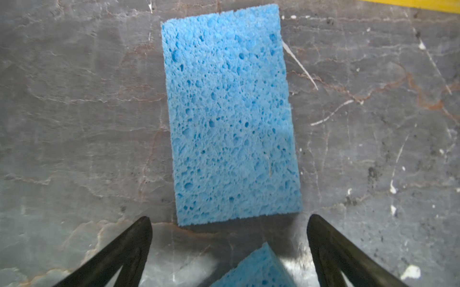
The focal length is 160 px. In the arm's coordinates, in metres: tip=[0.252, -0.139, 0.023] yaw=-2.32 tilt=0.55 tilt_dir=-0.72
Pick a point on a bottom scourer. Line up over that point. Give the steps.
Bottom scourer: pixel (261, 270)
Going straight down, the gripper lands at: (228, 218)
Gap right in the image ~ 0.020 m
Gap up in the image ~ -0.021 m
Image right, in the arm's axes = (cos(yaw), sin(yaw)) = (cos(-2.32), sin(-2.32)) = (-0.681, -0.732)
Image up, in the arm's axes = (-sin(yaw), cos(yaw)) = (0.732, -0.681)
Move = gap right * image right + gap up * image up = 0.020 * (-0.681, -0.732) + (-0.021) * (0.732, -0.681) = (-0.029, 0.000) m
Goal = tip + move = (0.252, -0.139) + (-0.029, 0.000) = (0.223, -0.139) m
Distance to move = sqrt((-0.029)**2 + 0.000**2) = 0.029 m
Lined up already (within 0.02 m)? 0.029 >= 0.02, so no
